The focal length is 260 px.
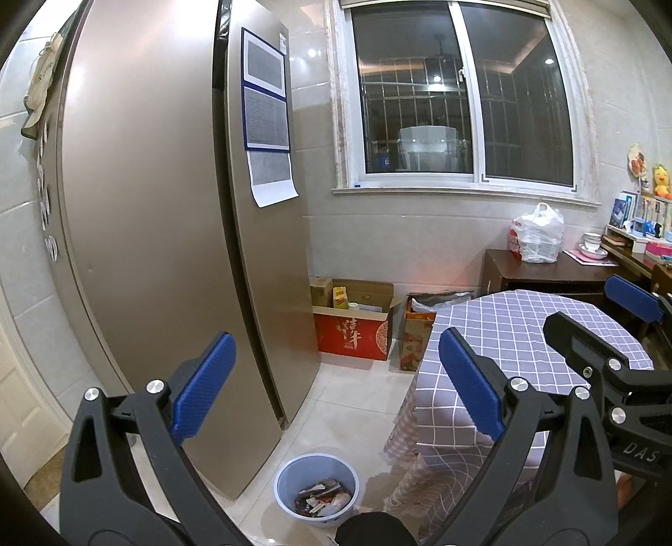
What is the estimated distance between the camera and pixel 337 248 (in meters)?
1.540

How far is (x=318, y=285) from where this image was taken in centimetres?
144.5

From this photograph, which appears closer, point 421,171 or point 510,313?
point 510,313

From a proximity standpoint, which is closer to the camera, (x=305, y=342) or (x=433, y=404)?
(x=433, y=404)

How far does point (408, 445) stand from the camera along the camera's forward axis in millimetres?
460

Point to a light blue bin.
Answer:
(316, 489)

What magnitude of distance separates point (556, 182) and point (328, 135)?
1393 mm

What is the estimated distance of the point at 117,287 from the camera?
336 mm

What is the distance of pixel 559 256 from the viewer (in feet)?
3.397

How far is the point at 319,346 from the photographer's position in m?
1.546

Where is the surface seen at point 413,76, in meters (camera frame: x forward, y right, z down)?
(1.207, 0.435, -1.086)

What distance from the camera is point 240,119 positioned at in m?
0.627

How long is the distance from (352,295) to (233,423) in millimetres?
1082

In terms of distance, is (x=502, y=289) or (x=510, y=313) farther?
(x=502, y=289)

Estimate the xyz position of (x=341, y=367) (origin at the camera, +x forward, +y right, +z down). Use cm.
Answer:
(142.0, 0.9, 62.2)

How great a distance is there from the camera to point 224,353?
3.91 inches

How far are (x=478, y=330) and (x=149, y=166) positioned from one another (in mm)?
768

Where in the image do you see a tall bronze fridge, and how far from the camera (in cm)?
(168,210), 44.7 cm

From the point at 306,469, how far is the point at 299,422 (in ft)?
1.321
